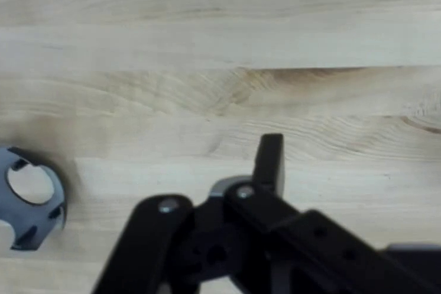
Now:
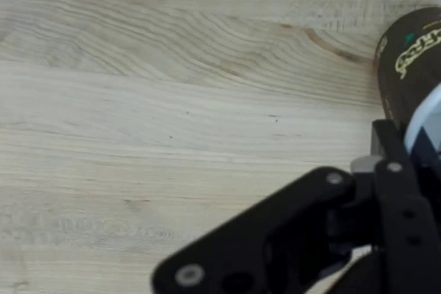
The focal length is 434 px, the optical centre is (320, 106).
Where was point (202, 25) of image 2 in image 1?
[332, 123]
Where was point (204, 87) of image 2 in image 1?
[338, 161]
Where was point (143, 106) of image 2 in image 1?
[301, 177]
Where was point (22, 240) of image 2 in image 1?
hidden
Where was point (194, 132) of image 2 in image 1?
[335, 190]
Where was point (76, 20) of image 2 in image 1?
[257, 131]
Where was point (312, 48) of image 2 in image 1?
[407, 128]
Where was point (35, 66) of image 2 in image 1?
[236, 160]
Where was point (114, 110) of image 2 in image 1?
[283, 181]
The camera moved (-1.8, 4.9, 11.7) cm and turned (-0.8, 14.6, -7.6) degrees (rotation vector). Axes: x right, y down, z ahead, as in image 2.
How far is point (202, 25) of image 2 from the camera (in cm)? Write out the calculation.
Match in image 1: (332, 123)
Lens distortion: small
Without the rotation = (332, 123) rotated by (0.8, -14.6, 7.6) degrees = (218, 111)
Shift in y = 111 - 25 = 86 px
Pixels from centre = 111 - 106 = 5 px
Depth = (focal length * move down - pixels from centre * move ahead) / shift = (434 * 4.9 - 5 * 11.7) / 86 = (2126.6 - 58.5) / 86 = 2068.1 / 86 = 24.0 cm
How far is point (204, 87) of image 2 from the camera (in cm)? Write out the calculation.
Match in image 1: (338, 161)
Lens distortion: small
Without the rotation = (338, 161) rotated by (0.8, -14.6, 7.6) degrees = (219, 151)
Shift in y = 151 - 87 = 64 px
Pixels from centre = 151 - 106 = 45 px
Depth = (focal length * move down - pixels from centre * move ahead) / shift = (434 * 4.9 - 45 * 11.7) / 64 = (2126.6 - 526.5) / 64 = 1600.1 / 64 = 25.0 cm
